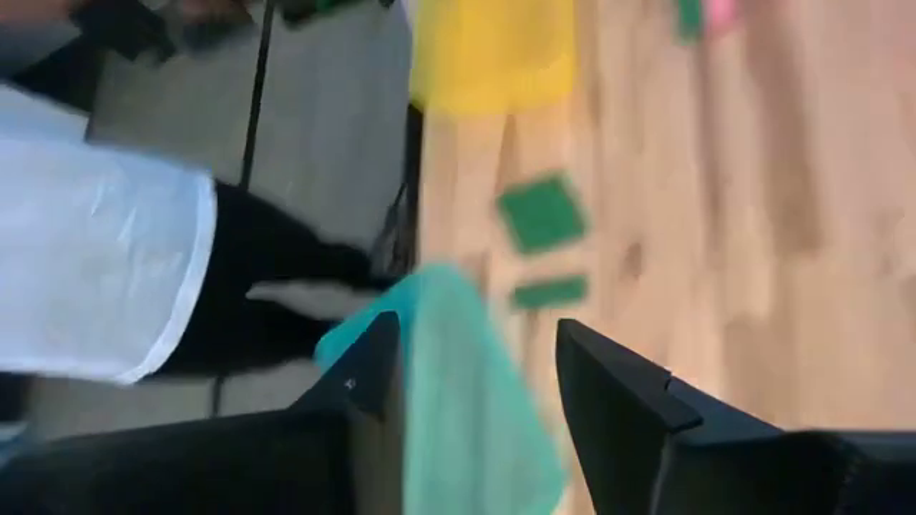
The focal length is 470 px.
| the green block at 538,208 - width | 8 cm |
| lens-to-green block at 538,208 distance | 50 cm |
